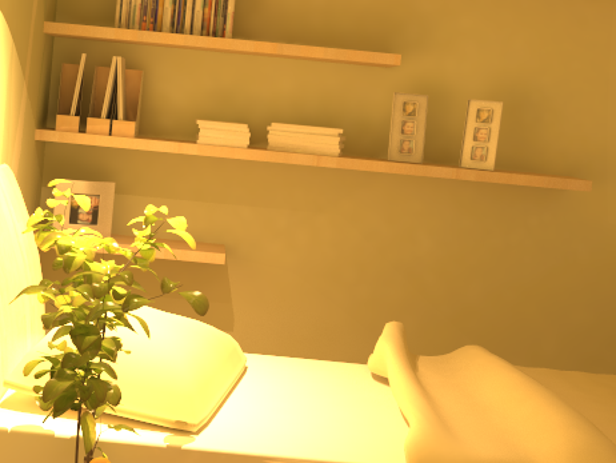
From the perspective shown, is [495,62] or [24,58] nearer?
[24,58]

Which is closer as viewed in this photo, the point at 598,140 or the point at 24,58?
the point at 24,58

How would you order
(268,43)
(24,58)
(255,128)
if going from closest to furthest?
(24,58) < (268,43) < (255,128)

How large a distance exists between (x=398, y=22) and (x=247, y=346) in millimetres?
1423

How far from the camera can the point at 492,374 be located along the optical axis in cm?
330

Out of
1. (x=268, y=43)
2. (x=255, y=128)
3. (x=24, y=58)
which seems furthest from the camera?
(x=255, y=128)

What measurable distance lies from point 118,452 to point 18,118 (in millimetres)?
1697

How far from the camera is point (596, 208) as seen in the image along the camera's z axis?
484 centimetres

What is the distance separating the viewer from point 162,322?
3.09 metres

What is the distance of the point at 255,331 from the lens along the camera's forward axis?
15.7 feet

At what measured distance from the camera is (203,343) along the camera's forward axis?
3.08m

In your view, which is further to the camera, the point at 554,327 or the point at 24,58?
the point at 554,327

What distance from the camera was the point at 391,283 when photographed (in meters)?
4.80

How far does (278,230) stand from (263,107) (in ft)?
1.62

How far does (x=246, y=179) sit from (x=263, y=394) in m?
1.71

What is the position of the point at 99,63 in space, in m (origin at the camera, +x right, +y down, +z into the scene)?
(-0.82, -0.67, 4.61)

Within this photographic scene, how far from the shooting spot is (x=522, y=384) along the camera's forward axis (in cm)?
312

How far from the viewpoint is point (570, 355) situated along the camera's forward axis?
4.89 meters

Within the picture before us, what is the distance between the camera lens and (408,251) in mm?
4795

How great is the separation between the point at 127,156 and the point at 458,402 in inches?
80.0

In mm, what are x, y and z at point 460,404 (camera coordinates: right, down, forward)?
(388, 444, 3100)

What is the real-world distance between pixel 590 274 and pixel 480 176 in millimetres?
718

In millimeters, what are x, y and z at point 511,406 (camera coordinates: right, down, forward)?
(504, 435, 3028)
